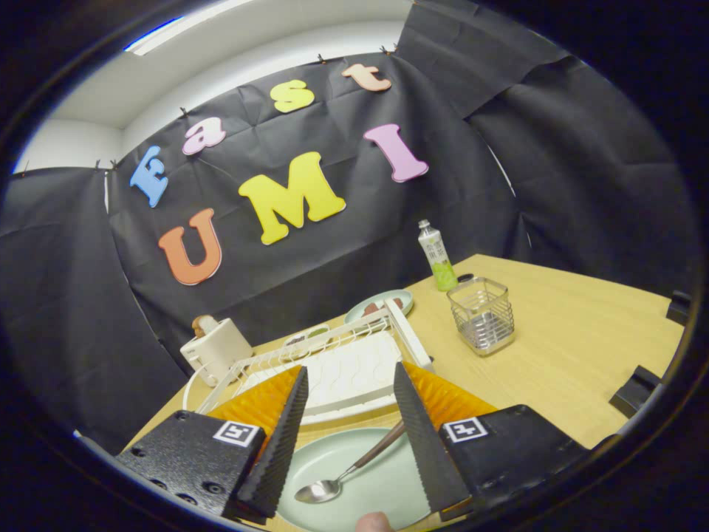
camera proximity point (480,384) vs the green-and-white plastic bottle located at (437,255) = point (480,384)
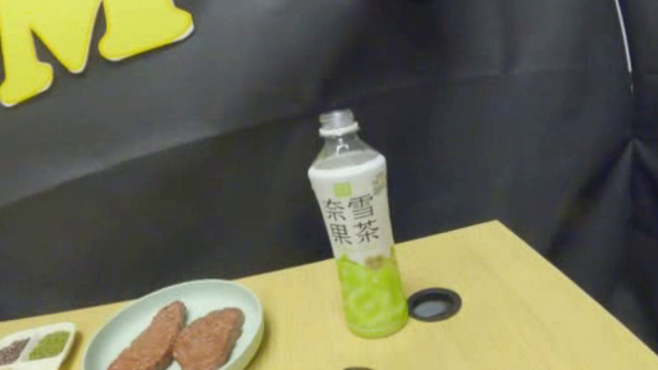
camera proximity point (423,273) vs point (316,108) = point (423,273)
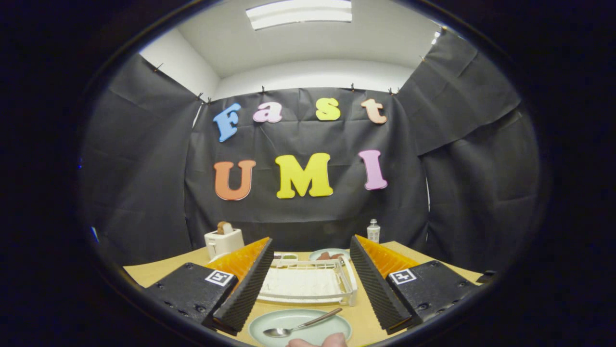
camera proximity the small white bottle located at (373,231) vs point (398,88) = small white bottle located at (373,231)
